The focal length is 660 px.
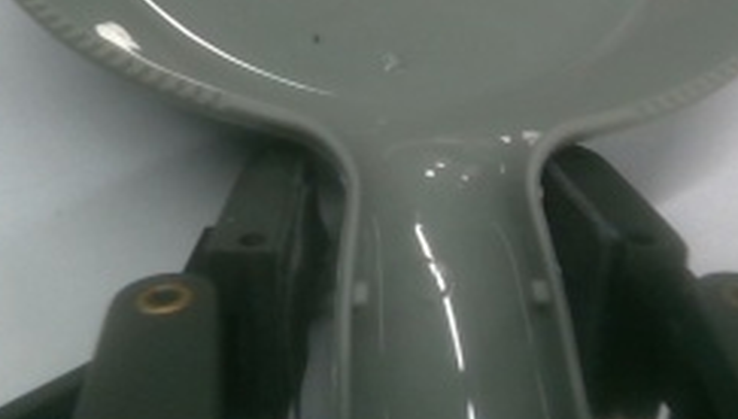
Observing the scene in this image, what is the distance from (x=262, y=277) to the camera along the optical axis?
0.239 feet

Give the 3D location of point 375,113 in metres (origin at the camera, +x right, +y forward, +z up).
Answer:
(0.001, 0.110, 0.016)

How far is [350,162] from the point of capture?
89mm

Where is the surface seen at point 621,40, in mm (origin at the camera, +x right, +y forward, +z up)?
(51, 132, 34)

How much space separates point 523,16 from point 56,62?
9.6 centimetres

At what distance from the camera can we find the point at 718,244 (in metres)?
0.128

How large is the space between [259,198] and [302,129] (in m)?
0.013

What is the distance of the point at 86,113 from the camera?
0.409 ft

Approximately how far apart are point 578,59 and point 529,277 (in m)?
0.064

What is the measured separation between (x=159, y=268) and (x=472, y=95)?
65 millimetres

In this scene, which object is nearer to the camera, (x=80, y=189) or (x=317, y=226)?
(x=317, y=226)

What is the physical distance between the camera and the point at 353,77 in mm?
124

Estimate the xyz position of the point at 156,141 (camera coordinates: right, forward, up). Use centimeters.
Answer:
(-4.0, 12.4, 1.3)

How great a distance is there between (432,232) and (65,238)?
6.8cm

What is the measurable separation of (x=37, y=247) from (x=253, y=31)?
0.182 ft

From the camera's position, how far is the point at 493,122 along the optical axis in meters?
0.099

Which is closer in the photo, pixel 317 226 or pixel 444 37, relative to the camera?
pixel 317 226

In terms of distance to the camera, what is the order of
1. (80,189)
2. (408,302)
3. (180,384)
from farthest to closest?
(80,189) > (408,302) > (180,384)

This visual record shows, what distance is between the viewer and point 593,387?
0.080 metres

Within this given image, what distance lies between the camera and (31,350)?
109mm

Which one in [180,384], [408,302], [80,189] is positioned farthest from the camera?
[80,189]

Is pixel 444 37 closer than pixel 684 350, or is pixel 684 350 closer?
pixel 684 350

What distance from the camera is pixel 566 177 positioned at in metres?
0.088
